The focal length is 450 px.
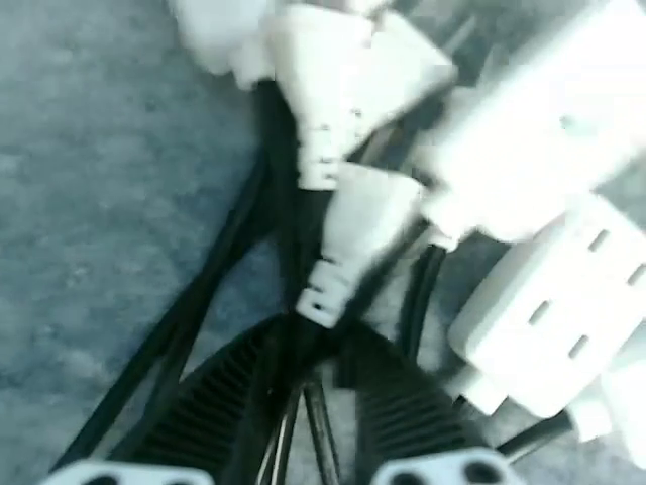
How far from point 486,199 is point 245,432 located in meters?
0.08

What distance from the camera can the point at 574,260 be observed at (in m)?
0.11

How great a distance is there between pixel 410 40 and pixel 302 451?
11.0 cm

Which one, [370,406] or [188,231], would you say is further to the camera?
[188,231]

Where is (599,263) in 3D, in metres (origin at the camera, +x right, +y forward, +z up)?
(0.063, 0.110, -0.005)

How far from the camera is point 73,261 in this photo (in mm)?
122

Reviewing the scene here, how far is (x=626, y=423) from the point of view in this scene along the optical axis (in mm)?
114

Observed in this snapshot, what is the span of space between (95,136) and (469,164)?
0.10 meters

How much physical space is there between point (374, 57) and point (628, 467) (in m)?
0.13

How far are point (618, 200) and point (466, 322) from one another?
0.180ft

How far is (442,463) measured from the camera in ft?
0.25

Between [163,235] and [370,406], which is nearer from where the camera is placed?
[370,406]

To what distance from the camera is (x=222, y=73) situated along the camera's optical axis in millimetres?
125

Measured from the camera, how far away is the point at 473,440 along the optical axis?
85mm

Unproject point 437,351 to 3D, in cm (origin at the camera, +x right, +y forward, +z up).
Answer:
(2.8, 12.6, -3.0)

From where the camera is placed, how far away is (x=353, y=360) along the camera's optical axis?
0.354ft

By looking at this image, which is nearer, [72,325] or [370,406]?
[370,406]

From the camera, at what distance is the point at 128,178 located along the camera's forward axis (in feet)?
0.40

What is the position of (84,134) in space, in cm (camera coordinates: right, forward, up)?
(-6.7, 12.2, 2.9)

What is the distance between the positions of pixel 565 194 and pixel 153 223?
4.18 inches

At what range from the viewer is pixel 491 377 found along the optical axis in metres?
0.11
